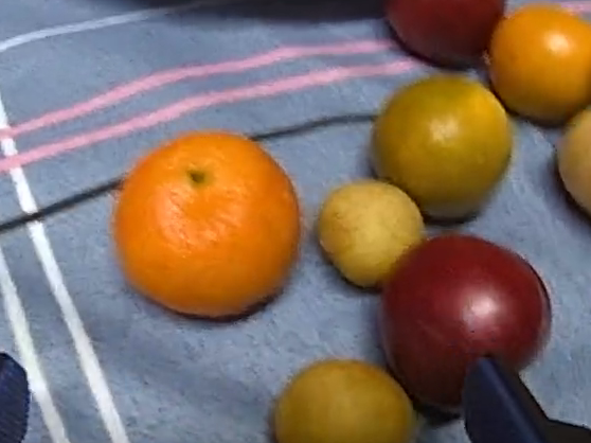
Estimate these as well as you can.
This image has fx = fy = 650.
Query: In terms of width, is the orange at (204,212) smaller than 60 millimetres?
Options: Yes | No
Result: Yes
Query: Tell me: right or left, which way does the orange at (204,212) have to move to be centred across the width of the photo?
Options: left | right
Result: right
